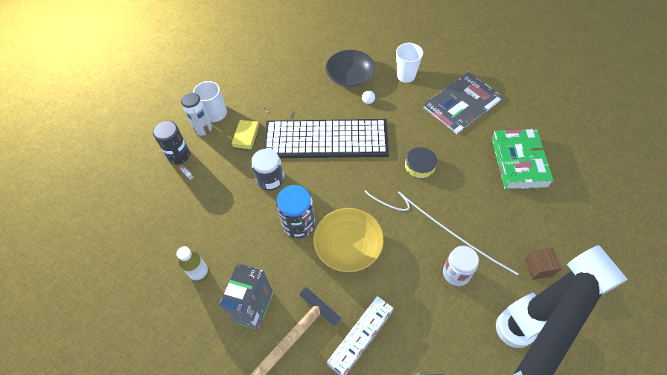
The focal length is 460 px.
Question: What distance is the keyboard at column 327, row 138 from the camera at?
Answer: 1.32 m

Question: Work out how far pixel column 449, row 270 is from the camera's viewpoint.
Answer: 1.06 m

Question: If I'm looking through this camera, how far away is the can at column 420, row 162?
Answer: 1.25 m

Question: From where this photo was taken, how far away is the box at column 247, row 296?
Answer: 0.95 m

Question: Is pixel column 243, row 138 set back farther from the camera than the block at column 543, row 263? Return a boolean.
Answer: True

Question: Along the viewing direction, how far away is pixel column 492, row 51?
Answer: 1.50 m

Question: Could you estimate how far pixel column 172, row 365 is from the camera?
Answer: 1.03 m

